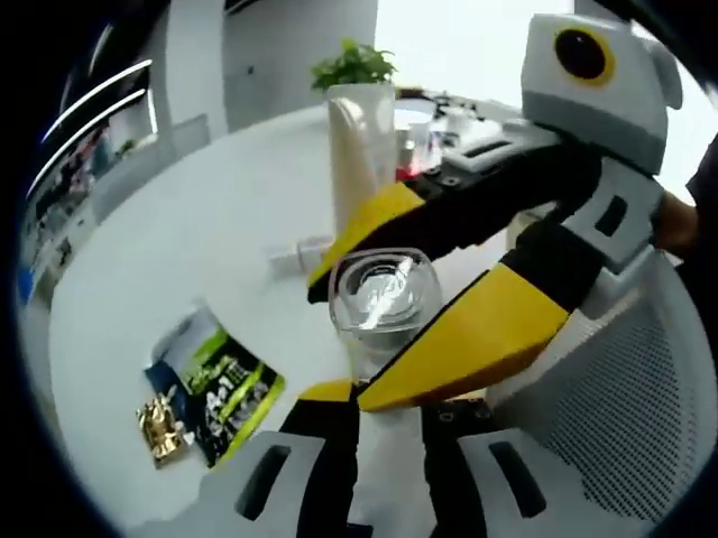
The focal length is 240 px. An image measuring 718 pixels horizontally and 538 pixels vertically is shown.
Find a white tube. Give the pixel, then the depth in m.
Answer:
(359, 146), 0.083 m

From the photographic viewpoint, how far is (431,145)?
55.5 cm

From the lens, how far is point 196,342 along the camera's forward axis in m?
0.180

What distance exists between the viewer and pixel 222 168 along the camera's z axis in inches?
19.22

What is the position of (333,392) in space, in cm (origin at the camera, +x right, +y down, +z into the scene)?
(-2.0, 4.9, 9.0)

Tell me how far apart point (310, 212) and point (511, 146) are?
0.304m

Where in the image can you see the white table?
(202, 235)

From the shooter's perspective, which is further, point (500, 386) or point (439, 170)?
point (500, 386)

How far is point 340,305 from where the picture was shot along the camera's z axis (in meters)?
0.070

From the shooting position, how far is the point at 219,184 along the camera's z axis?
1.371 feet

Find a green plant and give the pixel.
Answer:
(353, 62)

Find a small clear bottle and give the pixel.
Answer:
(379,294)

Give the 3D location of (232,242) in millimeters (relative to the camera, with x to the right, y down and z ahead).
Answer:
(-208, -46, 284)

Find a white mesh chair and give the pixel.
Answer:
[628,415]

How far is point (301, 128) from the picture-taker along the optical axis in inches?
29.09

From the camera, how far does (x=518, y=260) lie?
0.048 metres

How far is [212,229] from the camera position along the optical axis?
0.305m

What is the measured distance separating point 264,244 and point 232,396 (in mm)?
193

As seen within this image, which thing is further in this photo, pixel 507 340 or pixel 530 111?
pixel 530 111

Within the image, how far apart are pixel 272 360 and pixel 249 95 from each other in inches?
110.67

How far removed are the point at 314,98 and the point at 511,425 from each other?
2.953 metres

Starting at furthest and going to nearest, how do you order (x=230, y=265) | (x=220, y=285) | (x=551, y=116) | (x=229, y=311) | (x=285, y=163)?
(x=285, y=163), (x=230, y=265), (x=220, y=285), (x=229, y=311), (x=551, y=116)
